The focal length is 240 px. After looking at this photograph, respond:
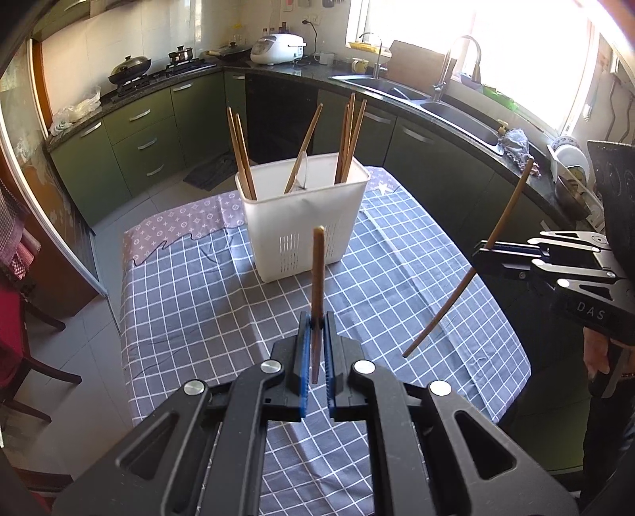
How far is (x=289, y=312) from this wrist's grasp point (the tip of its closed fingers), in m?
0.204

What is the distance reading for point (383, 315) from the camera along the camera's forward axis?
337mm

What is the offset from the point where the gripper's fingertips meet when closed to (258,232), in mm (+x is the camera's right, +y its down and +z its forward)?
(-61, -65, 128)

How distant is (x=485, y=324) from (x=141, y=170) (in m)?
1.905

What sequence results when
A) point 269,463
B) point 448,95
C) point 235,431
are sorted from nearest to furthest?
point 235,431, point 269,463, point 448,95

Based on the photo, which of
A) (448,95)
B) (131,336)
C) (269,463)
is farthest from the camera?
(448,95)

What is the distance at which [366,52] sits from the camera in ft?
3.489

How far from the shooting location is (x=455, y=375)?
0.282 m

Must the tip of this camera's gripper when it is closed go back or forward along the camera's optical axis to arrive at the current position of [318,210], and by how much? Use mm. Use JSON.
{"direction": "forward", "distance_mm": 136}

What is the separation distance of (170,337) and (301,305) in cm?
19.5

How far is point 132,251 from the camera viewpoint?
1.188 feet

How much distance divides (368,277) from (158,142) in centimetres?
165.3

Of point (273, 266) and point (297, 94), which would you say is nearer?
point (273, 266)

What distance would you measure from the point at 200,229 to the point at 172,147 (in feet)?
4.738

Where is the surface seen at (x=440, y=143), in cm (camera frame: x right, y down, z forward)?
(43.5, -40.4, 69.6)

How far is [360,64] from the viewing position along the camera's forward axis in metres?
1.046

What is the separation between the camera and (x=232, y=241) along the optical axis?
15.43 inches

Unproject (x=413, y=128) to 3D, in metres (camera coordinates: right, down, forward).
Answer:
(0.353, -0.473, 0.736)

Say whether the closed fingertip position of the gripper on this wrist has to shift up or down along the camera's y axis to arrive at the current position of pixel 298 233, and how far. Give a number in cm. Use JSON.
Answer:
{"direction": "up", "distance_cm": 6.5}

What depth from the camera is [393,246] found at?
41.5 centimetres

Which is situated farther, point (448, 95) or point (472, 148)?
point (448, 95)

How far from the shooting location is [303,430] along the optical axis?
0.236 meters

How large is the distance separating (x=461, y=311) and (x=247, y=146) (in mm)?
1722

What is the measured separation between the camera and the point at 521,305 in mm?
738

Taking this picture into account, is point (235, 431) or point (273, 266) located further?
point (273, 266)

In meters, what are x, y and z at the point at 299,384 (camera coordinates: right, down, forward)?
(-0.005, 0.042, 0.075)

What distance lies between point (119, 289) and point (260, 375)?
145.4 cm
